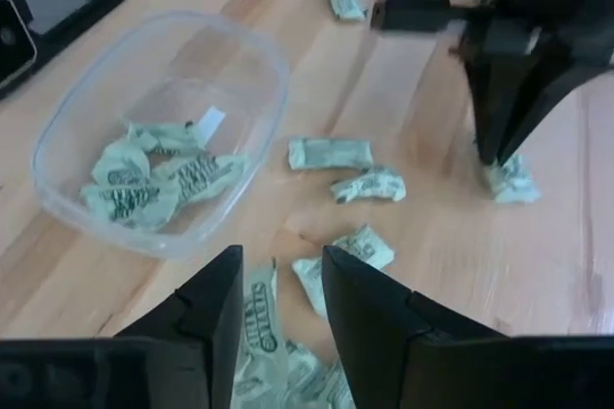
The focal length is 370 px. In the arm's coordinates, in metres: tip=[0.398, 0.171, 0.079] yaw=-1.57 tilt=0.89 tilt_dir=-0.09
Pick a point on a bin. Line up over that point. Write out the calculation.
Bin: at (54, 135)
Going straight down, the gripper lands at: (258, 323)
Error right in the picture ≈ -0.122 m
Error up in the picture ≈ 0.105 m
Picture right, in the arm's axes = (cos(yaw), sin(yaw)) = (cos(-1.57), sin(-1.57)) = (0.001, -1.000)
Picture up, in the arm's axes = (-sin(yaw), cos(yaw)) = (1.000, 0.001)
Move = error right * picture right + error up * picture up = -0.122 * (0.001, -1.000) + 0.105 * (1.000, 0.001) = (0.105, 0.122) m
Target = tip + move = (0.398, 0.171) + (0.105, 0.122) = (0.503, 0.293) m
Length of the move = sqrt(0.105^2 + 0.122^2) = 0.161 m
Lined up before the move (within 0.02 m)? 0.161 >= 0.02, so no
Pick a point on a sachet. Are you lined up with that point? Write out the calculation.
Sachet: at (514, 181)
Going straight down, the gripper lands at: (258, 323)
Error right in the picture ≈ 0.176 m
Error up in the picture ≈ 0.100 m
Picture right, in the arm's axes = (cos(yaw), sin(yaw)) = (cos(-1.57), sin(-1.57)) = (0.001, -1.000)
Picture up, in the arm's axes = (-sin(yaw), cos(yaw)) = (1.000, 0.001)
Move = error right * picture right + error up * picture up = 0.176 * (0.001, -1.000) + 0.100 * (1.000, 0.001) = (0.100, -0.176) m
Target = tip + move = (0.398, 0.171) + (0.100, -0.176) = (0.498, -0.005) m
Length of the move = sqrt(0.100^2 + (-0.176)^2) = 0.202 m
Lined up (within 0.02 m)? 0.202 >= 0.02, so no
